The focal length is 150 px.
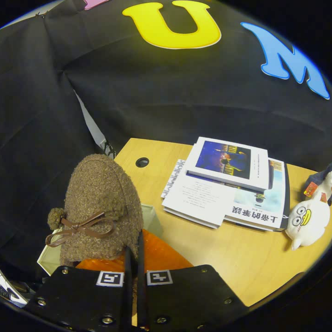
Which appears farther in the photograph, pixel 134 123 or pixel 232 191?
pixel 134 123

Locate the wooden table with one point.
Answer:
(241, 258)

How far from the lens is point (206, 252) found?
0.33 meters

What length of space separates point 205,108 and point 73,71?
2.343 feet

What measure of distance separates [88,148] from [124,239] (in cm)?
96.3

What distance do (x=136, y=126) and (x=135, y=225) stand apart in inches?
27.89

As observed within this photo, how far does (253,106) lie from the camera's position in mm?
453

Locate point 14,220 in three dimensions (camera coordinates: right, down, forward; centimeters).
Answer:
(-82.6, 35.4, 46.5)

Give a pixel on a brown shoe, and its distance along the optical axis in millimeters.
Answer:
(101, 209), 109 millimeters

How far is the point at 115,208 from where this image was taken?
0.11 m

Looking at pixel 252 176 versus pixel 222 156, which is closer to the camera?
pixel 252 176

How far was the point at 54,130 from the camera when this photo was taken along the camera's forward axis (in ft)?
2.15

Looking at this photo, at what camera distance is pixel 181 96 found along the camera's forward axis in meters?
0.55

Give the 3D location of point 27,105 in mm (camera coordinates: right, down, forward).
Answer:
(-666, -370, 455)

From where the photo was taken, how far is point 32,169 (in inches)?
23.00

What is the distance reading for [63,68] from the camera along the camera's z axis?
1.763 feet

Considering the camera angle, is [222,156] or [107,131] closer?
[222,156]

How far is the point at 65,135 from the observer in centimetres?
73.1

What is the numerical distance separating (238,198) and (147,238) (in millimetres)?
319
